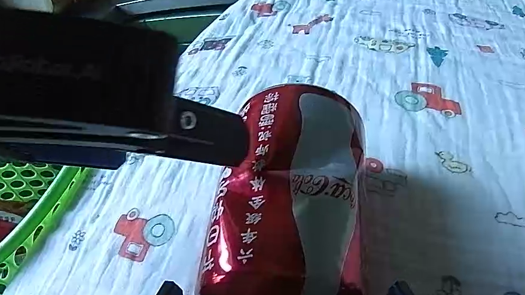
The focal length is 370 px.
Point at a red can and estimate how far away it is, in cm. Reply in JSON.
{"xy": [281, 271], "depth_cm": 10.3}
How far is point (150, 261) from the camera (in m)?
0.19
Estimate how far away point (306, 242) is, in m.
0.11
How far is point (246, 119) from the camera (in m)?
0.14
